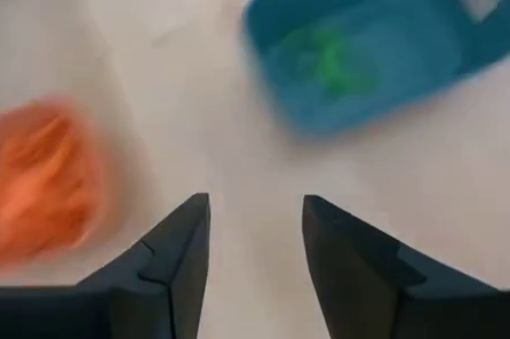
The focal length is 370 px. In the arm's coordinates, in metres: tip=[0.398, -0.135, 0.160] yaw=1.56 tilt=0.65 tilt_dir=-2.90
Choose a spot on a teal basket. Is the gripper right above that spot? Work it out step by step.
Teal basket: pixel (383, 42)
Where the gripper would land: (283, 231)
Gap right in the picture ≈ 0.080 m
Gap up in the picture ≈ 0.136 m
Picture right, in the arm's axes = (cos(yaw), sin(yaw)) = (cos(1.56), sin(1.56)) = (0.011, 1.000)
Picture up, in the arm's axes = (-sin(yaw), cos(yaw)) = (-1.000, 0.011)
Move = gap right × picture right + gap up × picture up = 0.080 × (0.011, 1.000) + 0.136 × (-1.000, 0.011) = (-0.135, 0.081) m
New position = tip + move = (0.398, -0.135) + (-0.135, 0.081) = (0.263, -0.054) m
Length of the move = √((-0.135)² + 0.081²) = 0.157 m
Lined up (within 0.02 m)? 0.157 ≥ 0.02, so no
